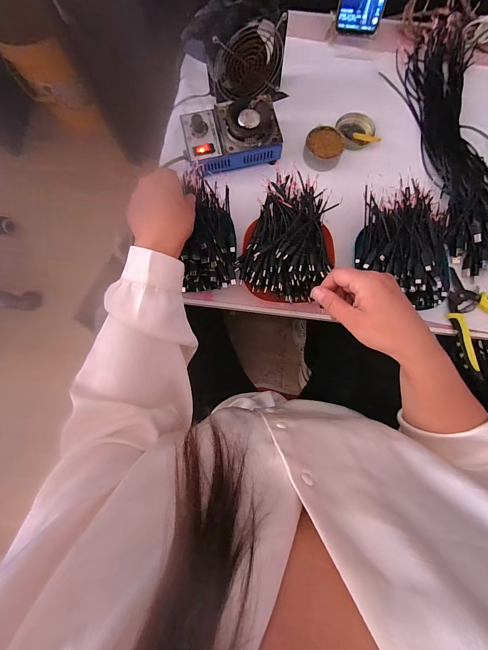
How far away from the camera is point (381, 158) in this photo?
49.9cm

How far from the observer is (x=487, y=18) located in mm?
496

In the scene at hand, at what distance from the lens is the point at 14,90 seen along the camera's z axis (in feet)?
3.113

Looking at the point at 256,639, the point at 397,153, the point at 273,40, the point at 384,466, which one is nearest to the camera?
the point at 256,639

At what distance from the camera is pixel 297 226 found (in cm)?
39.4

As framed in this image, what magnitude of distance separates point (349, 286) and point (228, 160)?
293 millimetres

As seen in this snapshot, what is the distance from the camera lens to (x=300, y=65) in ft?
1.738

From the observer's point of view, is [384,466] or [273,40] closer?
[384,466]

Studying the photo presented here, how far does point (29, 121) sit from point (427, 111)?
123.1 cm

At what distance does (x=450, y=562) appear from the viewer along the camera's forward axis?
0.180 metres

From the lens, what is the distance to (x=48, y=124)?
3.433 feet

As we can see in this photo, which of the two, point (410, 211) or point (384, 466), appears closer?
point (384, 466)

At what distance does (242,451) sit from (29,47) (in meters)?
1.308

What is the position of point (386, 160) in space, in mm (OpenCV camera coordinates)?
(242, -281, 497)

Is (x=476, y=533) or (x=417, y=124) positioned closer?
(x=476, y=533)

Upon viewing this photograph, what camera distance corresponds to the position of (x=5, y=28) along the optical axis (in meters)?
0.839

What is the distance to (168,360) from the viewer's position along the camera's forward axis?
340mm

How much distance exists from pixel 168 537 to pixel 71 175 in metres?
1.389

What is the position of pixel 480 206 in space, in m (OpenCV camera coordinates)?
(0.361, -0.181, 0.445)

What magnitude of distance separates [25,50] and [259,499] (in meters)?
1.347

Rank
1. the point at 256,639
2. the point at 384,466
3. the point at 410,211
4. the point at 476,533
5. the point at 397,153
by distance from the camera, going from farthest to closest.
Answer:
the point at 397,153, the point at 410,211, the point at 384,466, the point at 476,533, the point at 256,639

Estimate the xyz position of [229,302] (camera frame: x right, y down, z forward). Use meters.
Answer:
(-0.022, -0.036, 0.458)

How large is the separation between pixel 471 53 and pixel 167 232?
0.653 m
